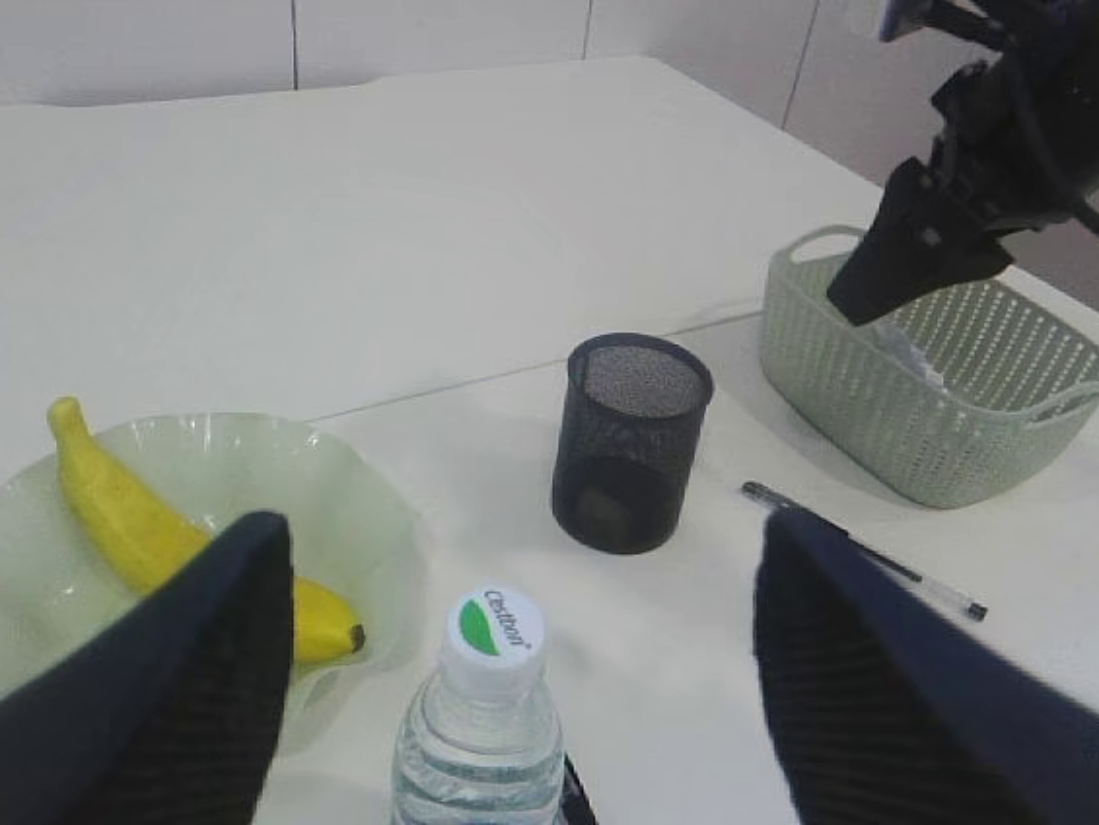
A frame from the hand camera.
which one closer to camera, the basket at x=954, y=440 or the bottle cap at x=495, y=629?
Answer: The bottle cap is closer to the camera.
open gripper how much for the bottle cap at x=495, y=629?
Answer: It's about 3.0cm across.
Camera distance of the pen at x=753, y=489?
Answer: That's 61.9cm.
